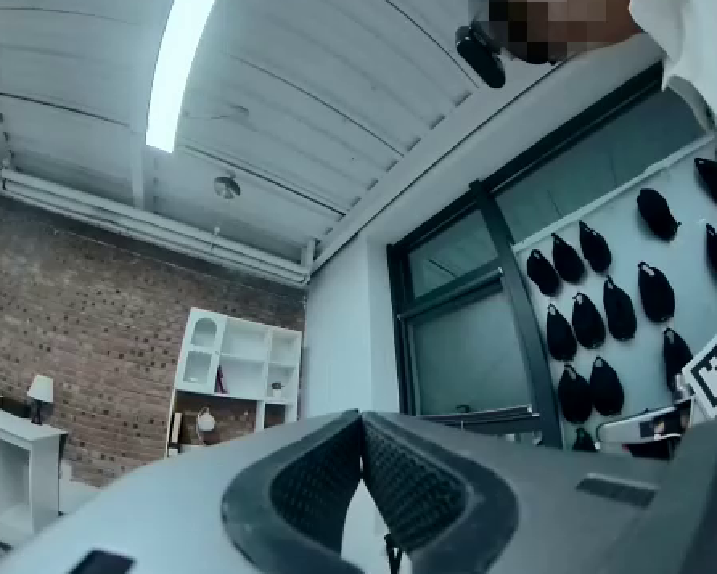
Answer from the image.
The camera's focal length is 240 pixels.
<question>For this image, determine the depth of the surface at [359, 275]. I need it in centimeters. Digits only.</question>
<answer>204.4</answer>
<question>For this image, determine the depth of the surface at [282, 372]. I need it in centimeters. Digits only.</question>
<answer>220.9</answer>
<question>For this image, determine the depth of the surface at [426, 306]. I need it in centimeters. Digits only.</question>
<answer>170.3</answer>
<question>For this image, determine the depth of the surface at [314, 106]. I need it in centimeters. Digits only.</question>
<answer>141.4</answer>
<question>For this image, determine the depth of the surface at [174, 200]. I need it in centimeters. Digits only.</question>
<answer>200.8</answer>
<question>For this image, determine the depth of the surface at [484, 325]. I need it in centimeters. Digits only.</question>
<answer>138.3</answer>
